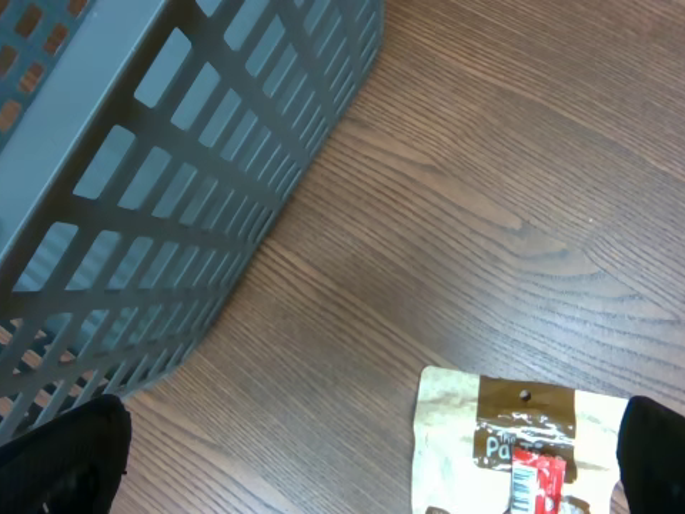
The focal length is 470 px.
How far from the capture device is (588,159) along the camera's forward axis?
353 mm

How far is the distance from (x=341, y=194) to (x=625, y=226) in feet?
0.736

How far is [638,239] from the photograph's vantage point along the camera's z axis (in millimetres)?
341

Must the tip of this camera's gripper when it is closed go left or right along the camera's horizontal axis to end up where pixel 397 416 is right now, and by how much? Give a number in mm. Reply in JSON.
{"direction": "right", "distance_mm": 39}

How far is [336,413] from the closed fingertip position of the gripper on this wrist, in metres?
0.289

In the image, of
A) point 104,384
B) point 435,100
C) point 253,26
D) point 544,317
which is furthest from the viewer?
point 435,100

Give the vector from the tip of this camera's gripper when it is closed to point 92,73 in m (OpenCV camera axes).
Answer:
(-0.074, -0.085, 0.037)

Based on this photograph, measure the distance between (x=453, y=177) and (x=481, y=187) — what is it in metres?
0.024

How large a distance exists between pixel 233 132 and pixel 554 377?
287mm

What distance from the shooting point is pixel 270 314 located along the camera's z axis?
38.6cm

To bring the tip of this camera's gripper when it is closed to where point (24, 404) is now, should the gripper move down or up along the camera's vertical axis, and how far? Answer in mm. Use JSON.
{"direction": "down", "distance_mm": 25}

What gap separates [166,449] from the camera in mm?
393

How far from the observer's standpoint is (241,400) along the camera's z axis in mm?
385

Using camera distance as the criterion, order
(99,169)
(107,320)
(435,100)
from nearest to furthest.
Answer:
(99,169), (107,320), (435,100)

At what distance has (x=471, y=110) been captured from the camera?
0.374 metres

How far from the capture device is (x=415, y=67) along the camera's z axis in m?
0.386

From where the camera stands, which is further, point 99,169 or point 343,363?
point 343,363

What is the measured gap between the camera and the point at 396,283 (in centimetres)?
37.0

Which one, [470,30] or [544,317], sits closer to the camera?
[544,317]

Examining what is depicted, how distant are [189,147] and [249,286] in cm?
21.2

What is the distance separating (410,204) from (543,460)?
0.690 feet

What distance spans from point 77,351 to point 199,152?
0.363 ft

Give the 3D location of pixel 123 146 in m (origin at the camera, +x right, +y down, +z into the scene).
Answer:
(-0.076, -0.038, 0.165)

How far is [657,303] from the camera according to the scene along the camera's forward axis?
334 millimetres

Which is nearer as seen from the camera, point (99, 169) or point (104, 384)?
point (99, 169)

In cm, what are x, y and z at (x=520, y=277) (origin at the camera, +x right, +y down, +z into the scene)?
(13.9, 1.6, 35.4)

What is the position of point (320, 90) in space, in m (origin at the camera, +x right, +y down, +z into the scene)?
(-0.014, -0.106, 0.296)
